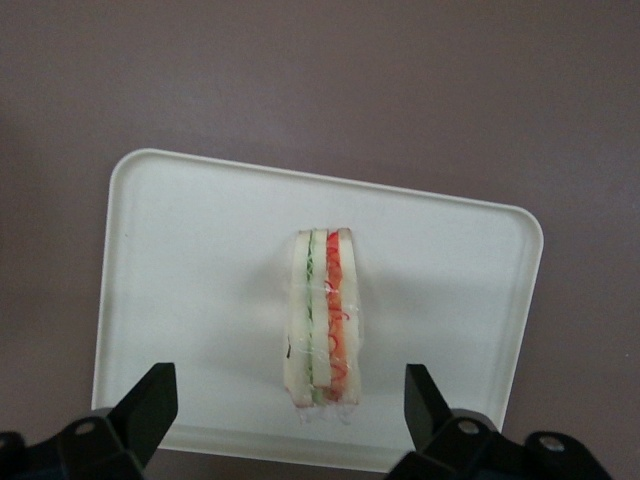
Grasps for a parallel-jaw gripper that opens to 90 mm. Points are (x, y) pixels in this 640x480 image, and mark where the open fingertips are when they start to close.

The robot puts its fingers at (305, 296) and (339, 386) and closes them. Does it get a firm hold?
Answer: No

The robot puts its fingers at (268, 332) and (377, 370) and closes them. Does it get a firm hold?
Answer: Yes

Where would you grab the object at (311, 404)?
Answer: [[272, 337], [372, 346]]

